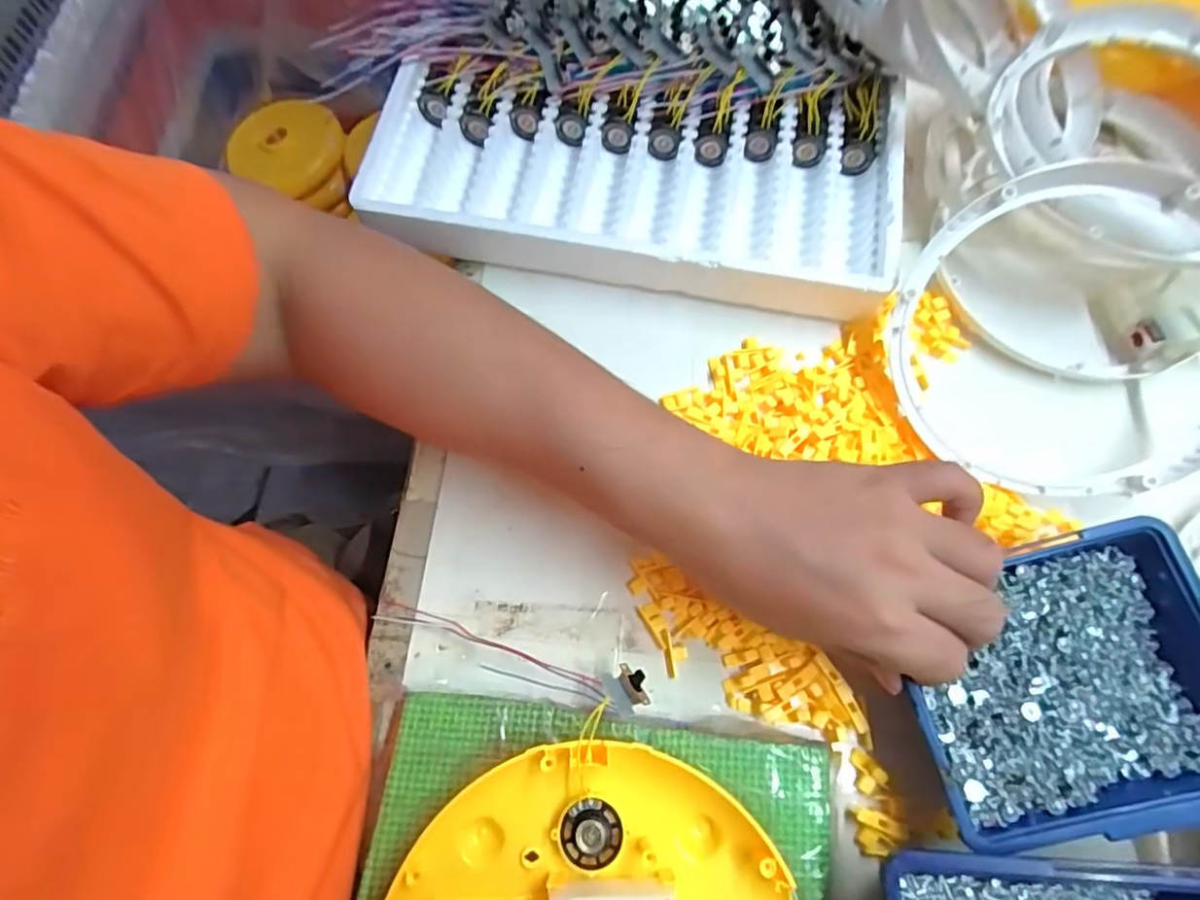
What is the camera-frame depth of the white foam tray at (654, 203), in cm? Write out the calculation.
Opposite edges: (351, 185), (904, 207)
Real size parallel to the image plane ≈ 37.7 cm
Apparent size = √((904 - 351)² + (207 - 185)²) = 553 px
Focal length ≈ 590 px
Depth = focal length × real size / apparent size = 590 × 37.7 / 553 = 40.2 cm
